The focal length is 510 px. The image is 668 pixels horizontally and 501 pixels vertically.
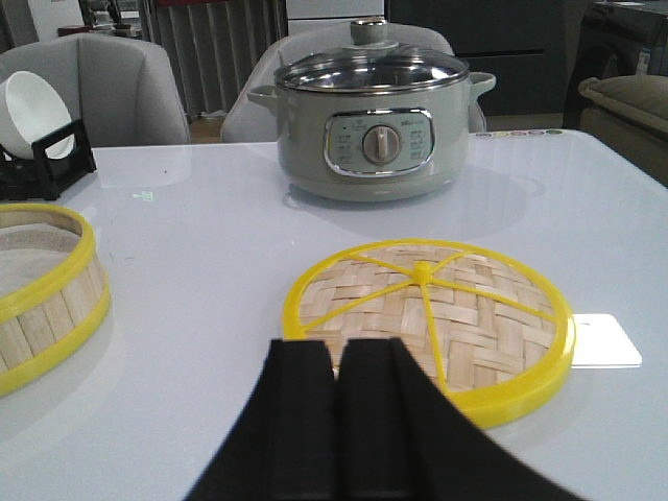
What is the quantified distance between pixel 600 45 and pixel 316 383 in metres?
2.245

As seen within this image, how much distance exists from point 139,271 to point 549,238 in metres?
0.415

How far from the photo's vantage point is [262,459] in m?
0.077

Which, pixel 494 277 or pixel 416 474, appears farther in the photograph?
pixel 494 277

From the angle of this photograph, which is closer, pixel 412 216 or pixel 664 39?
pixel 412 216

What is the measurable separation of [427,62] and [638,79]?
1.112 metres

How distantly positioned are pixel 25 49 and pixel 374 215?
0.814 meters

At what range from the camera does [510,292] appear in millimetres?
392

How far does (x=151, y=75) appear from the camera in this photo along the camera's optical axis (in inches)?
37.28

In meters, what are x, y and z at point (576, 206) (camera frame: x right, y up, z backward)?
(0.283, 0.037, -0.595)

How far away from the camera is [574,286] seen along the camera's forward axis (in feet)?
1.478

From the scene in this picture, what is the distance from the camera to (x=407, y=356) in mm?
108

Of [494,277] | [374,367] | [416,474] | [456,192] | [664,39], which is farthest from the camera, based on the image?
[664,39]

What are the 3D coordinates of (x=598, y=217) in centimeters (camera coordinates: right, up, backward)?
(29.4, 2.3, -56.8)

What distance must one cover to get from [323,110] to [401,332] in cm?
29.4

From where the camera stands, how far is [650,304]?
0.424 metres

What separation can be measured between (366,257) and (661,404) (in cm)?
23.7

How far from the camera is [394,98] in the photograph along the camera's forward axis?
542 millimetres

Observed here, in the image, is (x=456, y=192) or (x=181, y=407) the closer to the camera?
(x=181, y=407)

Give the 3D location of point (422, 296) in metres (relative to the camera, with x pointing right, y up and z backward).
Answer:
(0.067, -0.043, -0.378)

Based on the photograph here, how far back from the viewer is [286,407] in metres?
0.091

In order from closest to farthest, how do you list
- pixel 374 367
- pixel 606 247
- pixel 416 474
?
pixel 416 474, pixel 374 367, pixel 606 247

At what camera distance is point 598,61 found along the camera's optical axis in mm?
1954
